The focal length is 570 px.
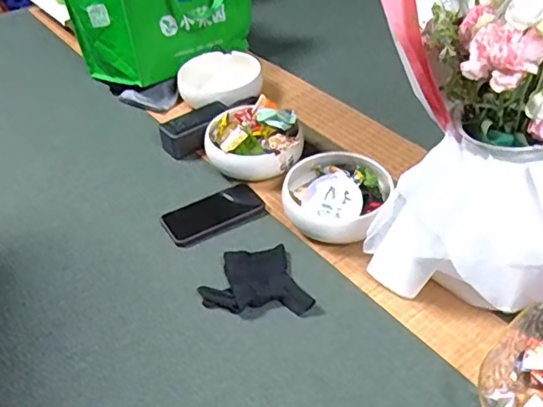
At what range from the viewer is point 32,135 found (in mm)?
1057

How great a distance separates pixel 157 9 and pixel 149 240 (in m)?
0.468

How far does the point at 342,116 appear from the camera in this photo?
41.60 inches

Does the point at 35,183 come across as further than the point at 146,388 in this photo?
Yes

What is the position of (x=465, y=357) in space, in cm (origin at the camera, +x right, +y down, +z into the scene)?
(22.6, 18.0, 66.7)

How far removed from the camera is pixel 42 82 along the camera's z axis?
1.222 m

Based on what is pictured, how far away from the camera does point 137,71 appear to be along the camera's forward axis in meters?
1.083

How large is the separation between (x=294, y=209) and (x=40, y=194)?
0.440 meters

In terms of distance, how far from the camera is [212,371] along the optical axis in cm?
66.0

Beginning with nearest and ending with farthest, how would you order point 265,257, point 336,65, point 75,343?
point 75,343, point 265,257, point 336,65

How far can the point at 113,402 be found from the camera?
640mm

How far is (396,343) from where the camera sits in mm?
694

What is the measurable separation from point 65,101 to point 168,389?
71.2 cm

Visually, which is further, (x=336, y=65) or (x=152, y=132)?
(x=336, y=65)

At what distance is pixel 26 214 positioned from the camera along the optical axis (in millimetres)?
899

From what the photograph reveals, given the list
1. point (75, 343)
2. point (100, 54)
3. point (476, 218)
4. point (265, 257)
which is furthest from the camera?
point (100, 54)

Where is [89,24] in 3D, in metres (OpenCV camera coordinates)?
(-0.335, -0.331, 1.057)

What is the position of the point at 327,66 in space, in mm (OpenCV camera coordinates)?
(129, -316, 1321)

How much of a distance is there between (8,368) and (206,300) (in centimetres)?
24.7

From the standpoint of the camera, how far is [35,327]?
721mm

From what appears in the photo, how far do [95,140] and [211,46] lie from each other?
30.1cm

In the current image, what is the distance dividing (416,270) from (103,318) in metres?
0.399
